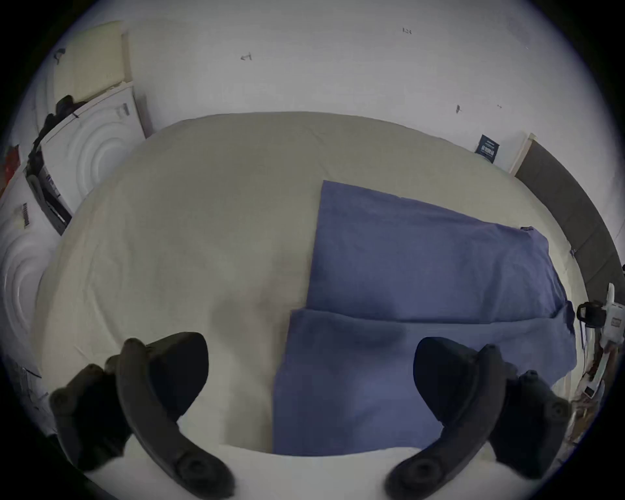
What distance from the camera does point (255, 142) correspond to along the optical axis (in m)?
0.37

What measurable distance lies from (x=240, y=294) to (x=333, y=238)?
0.376ft

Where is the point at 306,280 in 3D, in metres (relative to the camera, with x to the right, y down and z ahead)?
(-0.006, 0.028, 0.175)

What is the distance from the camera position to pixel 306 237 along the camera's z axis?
0.671ft

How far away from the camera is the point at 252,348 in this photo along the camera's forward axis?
135 mm

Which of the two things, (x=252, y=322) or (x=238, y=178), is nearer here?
(x=252, y=322)

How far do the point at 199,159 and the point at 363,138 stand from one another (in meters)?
0.41

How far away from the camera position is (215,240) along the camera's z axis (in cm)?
19.8

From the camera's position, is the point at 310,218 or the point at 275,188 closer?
the point at 310,218

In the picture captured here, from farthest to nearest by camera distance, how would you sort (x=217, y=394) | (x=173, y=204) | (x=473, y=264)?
(x=173, y=204), (x=473, y=264), (x=217, y=394)

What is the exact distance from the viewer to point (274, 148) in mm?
348

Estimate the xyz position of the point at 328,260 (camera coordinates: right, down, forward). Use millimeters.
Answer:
(16, 10, 190)

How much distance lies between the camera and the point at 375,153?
36.4 centimetres

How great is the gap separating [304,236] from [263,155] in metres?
0.23

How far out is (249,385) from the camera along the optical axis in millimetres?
116

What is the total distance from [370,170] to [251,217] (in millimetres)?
230

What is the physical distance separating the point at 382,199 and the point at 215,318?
0.857ft

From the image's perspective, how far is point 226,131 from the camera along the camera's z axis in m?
0.44

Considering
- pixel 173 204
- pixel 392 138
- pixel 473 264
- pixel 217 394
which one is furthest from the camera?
pixel 392 138

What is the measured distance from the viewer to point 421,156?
1.303ft

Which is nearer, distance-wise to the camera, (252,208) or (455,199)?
(252,208)

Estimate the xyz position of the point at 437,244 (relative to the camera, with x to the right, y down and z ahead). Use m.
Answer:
(0.167, -0.009, 0.213)

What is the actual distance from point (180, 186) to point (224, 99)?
68.8cm
